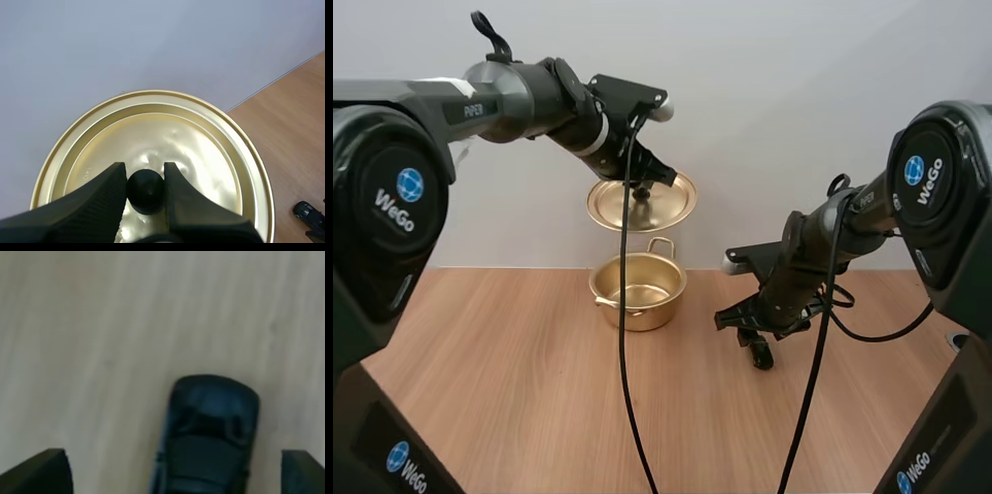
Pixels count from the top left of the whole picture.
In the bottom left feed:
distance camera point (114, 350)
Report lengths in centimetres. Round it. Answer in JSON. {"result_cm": 16}
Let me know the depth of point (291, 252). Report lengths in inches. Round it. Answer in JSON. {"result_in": 6}
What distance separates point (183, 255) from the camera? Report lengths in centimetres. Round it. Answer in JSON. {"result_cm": 16}
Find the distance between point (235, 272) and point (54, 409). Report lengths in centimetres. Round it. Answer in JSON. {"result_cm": 7}
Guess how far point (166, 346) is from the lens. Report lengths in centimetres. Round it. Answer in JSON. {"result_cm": 16}
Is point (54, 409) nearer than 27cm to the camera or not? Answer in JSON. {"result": true}
